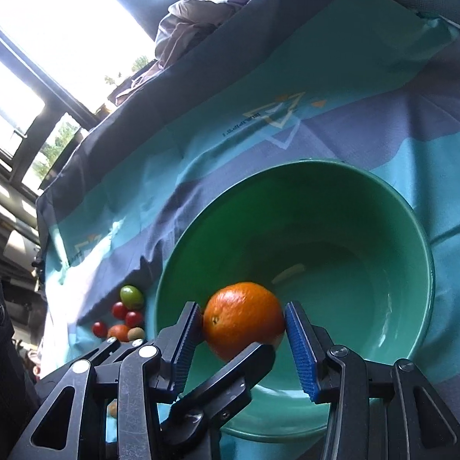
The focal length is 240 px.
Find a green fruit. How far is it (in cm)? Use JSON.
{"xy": [131, 297], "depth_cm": 31.4}
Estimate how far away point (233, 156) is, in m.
0.383
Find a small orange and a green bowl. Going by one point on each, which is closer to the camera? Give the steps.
Small orange: at (243, 314), depth ≈ 10.3 cm
Green bowl: at (323, 233), depth ≈ 21.4 cm
Depths: 10.3 < 21.4
Closer: small orange
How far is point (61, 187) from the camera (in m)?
0.562
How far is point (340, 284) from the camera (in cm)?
19.2
